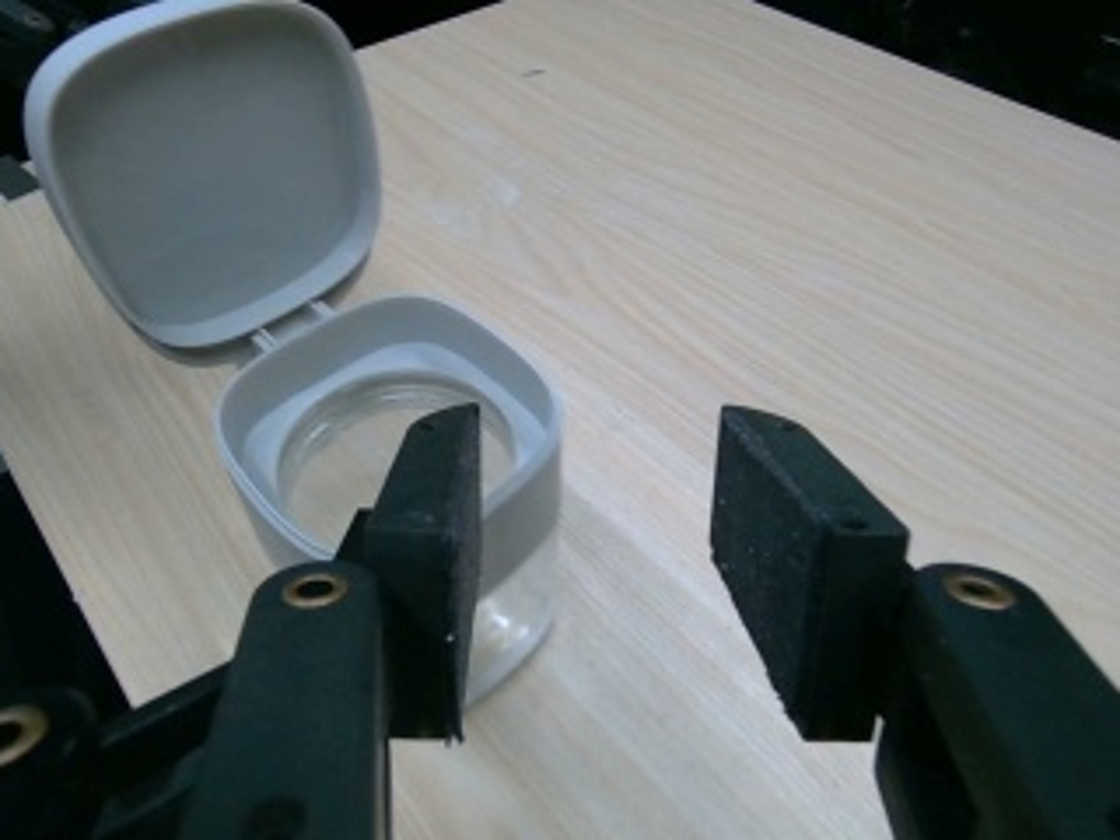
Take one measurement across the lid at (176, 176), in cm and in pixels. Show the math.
True span ≈ 7.5 cm
Endpoints: (61, 226), (363, 96)
Span in pixels = √((363 - 61)² + (226 - 96)²) = 329 px
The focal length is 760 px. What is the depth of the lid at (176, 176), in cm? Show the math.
Depth = focal length · true span / span in pixels = 760 · 7.5 / 329 = 17.3 cm
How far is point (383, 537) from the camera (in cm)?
7.4
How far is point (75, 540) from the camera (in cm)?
27.5
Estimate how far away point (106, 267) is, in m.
0.172
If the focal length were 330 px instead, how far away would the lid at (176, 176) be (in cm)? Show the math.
Depth = focal length · true span / span in pixels = 330 · 7.5 / 329 = 7.5 cm
